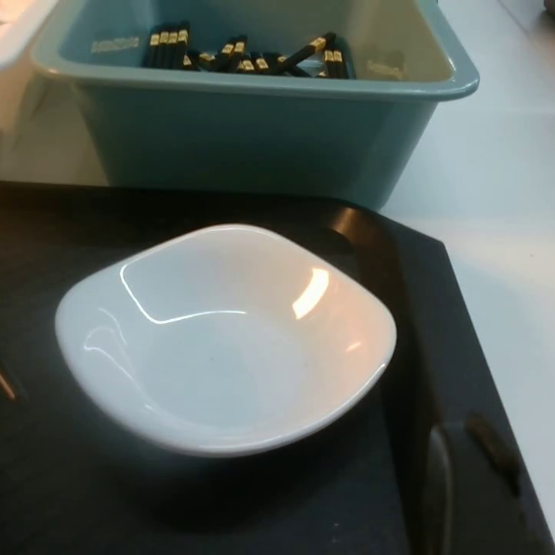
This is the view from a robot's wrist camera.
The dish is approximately twelve centimetres in width.
